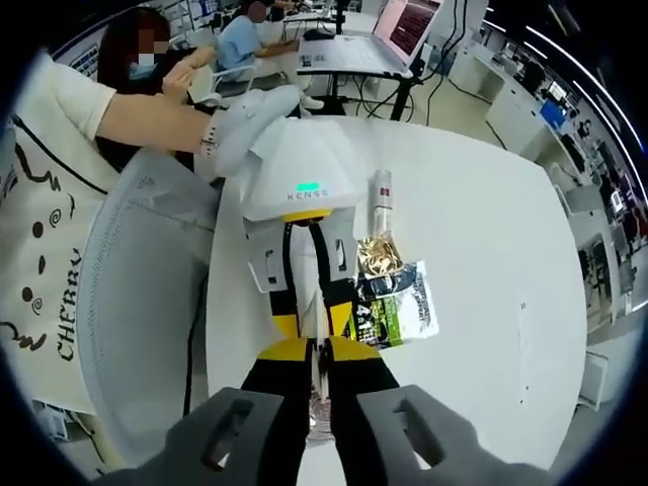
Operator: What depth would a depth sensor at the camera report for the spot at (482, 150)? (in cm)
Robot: The camera is 44.9 centimetres from the spot at (482, 150).
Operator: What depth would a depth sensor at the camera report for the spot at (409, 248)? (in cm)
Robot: The camera is 32.2 centimetres from the spot at (409, 248).
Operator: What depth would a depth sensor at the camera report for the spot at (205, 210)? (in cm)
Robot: The camera is 33.3 centimetres from the spot at (205, 210).
